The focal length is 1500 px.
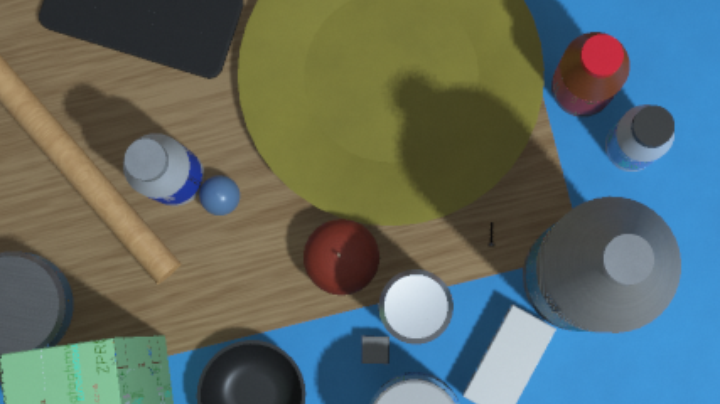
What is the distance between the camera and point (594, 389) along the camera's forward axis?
46.67 inches

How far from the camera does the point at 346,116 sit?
1.21m

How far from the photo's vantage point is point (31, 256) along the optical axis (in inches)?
46.53

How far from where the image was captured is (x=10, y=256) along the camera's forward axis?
1.18 m

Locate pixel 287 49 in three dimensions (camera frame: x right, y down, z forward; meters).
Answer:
(-0.059, -0.123, 1.209)

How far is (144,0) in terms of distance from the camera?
4.000ft

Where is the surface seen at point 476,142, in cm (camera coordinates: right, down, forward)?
(9.3, -4.8, 119.6)

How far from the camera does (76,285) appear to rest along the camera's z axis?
3.973 ft

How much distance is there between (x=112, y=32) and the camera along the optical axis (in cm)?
121.8

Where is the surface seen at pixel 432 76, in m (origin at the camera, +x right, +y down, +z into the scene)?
(0.059, -0.102, 1.207)

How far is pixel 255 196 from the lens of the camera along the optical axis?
121.0 centimetres

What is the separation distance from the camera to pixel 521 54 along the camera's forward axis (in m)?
1.20
